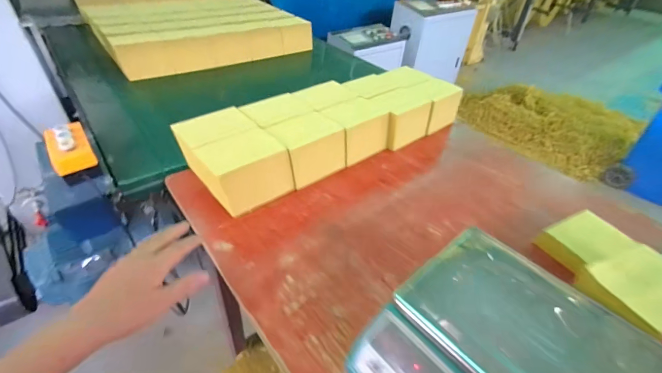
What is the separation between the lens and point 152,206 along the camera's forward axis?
109.5cm

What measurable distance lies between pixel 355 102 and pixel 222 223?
0.464 metres

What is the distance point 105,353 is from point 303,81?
1.364m

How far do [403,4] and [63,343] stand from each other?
2560 millimetres

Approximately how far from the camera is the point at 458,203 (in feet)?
2.498

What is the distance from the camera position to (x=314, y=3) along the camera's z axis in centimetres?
218.0

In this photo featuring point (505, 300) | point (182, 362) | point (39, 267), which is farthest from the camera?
point (182, 362)

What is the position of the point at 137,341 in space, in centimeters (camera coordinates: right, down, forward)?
(-74.5, 59.5, 124.8)

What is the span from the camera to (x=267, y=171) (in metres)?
0.674

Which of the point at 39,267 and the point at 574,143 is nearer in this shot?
the point at 39,267

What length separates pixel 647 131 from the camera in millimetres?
1920

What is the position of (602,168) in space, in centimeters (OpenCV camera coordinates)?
(183.2, -11.8, 218.6)

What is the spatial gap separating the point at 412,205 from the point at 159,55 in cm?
107.7

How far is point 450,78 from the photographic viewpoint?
2.588m

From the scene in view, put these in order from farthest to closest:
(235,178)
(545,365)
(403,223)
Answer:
(403,223) → (235,178) → (545,365)

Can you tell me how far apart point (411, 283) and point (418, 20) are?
7.239 ft

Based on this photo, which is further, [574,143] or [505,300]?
[574,143]

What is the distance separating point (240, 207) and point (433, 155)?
558mm

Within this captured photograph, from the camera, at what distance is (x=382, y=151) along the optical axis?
908 mm

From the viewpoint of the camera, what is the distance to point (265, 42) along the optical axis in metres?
1.375

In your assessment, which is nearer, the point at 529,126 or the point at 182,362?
the point at 182,362

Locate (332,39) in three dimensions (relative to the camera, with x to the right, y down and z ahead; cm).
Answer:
(1.1, -90.3, 199.1)

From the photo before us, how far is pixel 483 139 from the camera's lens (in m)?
1.002
